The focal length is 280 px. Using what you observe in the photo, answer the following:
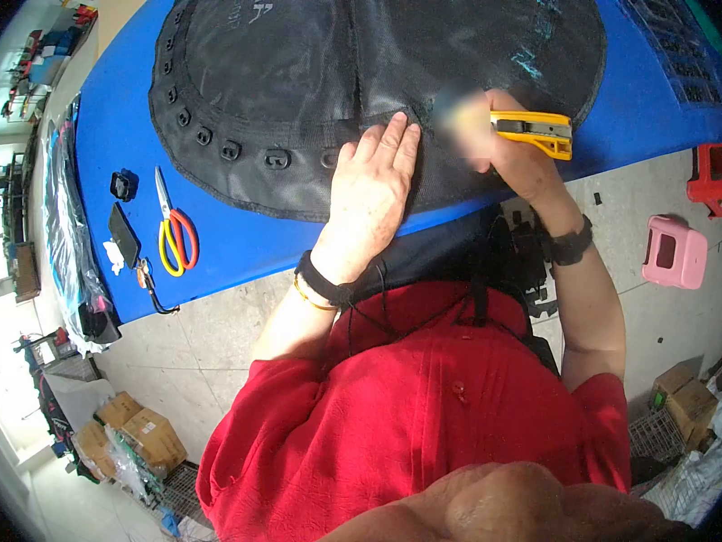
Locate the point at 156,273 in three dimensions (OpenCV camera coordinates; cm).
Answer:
(-42.2, 0.8, 46.0)

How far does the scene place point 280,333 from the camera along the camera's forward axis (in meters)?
0.330

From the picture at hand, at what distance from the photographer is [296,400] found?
249mm

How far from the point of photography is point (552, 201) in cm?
22.2

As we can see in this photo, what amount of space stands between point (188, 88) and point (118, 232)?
0.388 metres

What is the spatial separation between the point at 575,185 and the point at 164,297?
137.4 cm

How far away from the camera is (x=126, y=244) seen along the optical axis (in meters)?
0.472

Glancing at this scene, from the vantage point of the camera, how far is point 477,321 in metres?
0.352

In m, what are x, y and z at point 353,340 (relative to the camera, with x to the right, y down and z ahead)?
(-0.010, 0.096, 0.375)

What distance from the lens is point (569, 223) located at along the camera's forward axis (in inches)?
8.77

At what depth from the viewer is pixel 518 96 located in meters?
0.251

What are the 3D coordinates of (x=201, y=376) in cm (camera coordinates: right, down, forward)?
(-111.3, 74.3, 160.3)

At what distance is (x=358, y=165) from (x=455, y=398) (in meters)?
0.233

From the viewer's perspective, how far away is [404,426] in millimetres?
187

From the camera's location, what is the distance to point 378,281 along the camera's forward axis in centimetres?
41.5

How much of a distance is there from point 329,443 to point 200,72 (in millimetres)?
577

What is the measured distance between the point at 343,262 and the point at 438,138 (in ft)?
0.596
